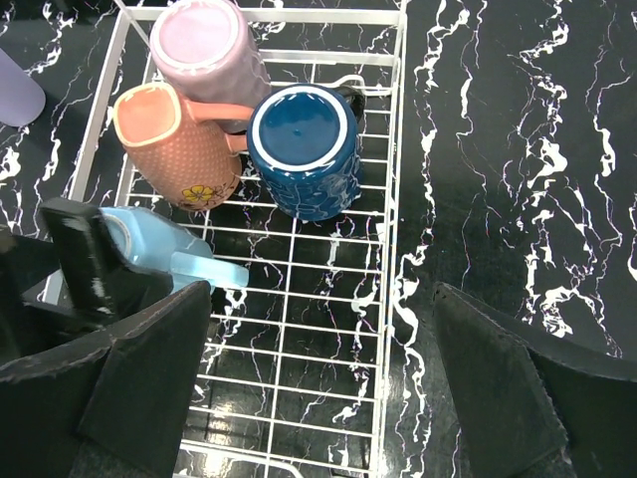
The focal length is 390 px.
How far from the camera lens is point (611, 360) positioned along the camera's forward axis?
7.6 cm

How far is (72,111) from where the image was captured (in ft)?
1.525

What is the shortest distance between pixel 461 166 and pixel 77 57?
48.4cm

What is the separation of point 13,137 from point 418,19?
50.1 cm

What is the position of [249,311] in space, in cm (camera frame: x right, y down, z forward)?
(-7.3, 6.7, 38.7)

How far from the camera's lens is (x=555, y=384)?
6.9 centimetres

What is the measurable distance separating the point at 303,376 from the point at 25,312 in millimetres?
252

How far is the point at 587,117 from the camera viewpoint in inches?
15.72

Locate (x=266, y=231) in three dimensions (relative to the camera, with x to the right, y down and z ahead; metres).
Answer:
(-0.058, -0.012, 0.405)

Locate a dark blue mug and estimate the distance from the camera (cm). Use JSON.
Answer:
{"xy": [304, 149], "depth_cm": 28.0}

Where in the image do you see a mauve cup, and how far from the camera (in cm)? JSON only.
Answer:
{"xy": [204, 45], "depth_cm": 31.0}

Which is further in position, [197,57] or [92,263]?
[197,57]

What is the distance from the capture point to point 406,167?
0.406m

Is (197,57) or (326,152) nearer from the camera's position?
(326,152)

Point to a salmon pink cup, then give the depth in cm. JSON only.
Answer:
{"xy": [174, 144], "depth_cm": 28.0}

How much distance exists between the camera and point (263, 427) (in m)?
0.360

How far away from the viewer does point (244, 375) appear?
37.3 cm

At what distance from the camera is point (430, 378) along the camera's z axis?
356 millimetres

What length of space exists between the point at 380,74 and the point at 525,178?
0.192 metres

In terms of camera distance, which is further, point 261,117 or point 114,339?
point 261,117
